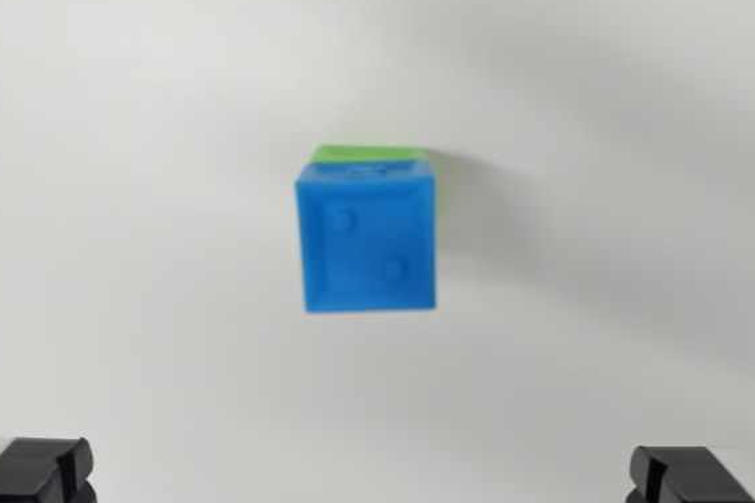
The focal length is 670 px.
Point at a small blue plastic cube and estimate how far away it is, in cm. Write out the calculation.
Location: (366, 213)
Opposite edges: (301, 237), (433, 234)
Apparent size = √((433 - 301)² + (237 - 234)²) = 132 px
Real size ≈ 5.1 cm
Distance from the camera = focal length × real size / apparent size = 670 × 5.1 / 132 = 25.9 cm
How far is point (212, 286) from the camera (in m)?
0.378
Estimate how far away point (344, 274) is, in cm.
26.7
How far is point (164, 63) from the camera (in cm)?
34.6
